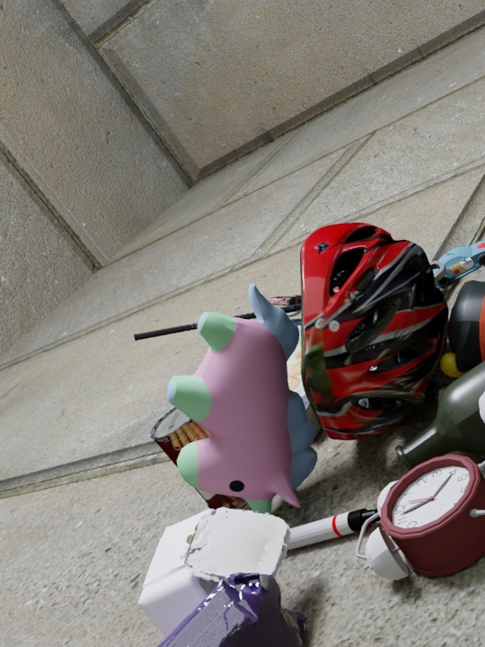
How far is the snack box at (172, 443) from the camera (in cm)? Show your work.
Opposite edges: (165, 414), (243, 507)
Real size ≈ 13.7 cm
Size in pixels = √((243 − 165)² + (507 − 414)²) = 121 px
Focal length ≈ 820 px
Distance = focal length × real size / size in pixels = 820 × 13.7 / 121 = 92.8 cm
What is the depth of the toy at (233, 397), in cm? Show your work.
Opposite edges: (253, 284), (286, 503)
Real size ≈ 22.7 cm
Size in pixels = √((286 − 253)² + (503 − 284)²) = 221 px
Distance = focal length × real size / size in pixels = 820 × 22.7 / 221 = 84.2 cm
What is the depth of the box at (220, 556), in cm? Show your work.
Opposite edges: (138, 604), (284, 521)
Real size ≈ 14.7 cm
Size in pixels = √((284 − 138)² + (604 − 521)²) = 168 px
Distance = focal length × real size / size in pixels = 820 × 14.7 / 168 = 71.8 cm
